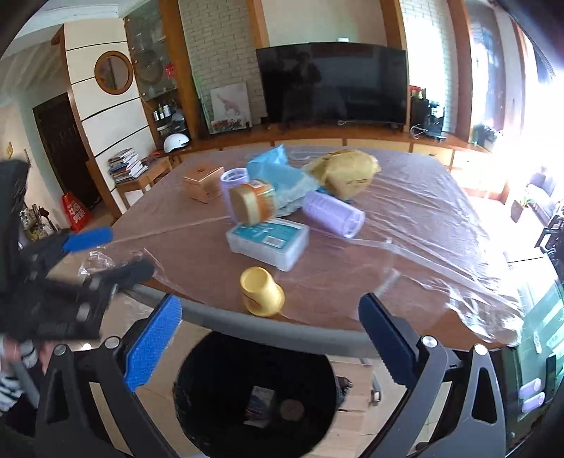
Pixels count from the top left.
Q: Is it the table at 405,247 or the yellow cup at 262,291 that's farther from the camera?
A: The table
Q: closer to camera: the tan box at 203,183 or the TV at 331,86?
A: The tan box
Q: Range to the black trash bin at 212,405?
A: About 29.8cm
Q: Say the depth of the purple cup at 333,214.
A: About 24.1cm
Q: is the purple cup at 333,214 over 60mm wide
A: No
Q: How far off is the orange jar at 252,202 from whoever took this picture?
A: About 23.1cm
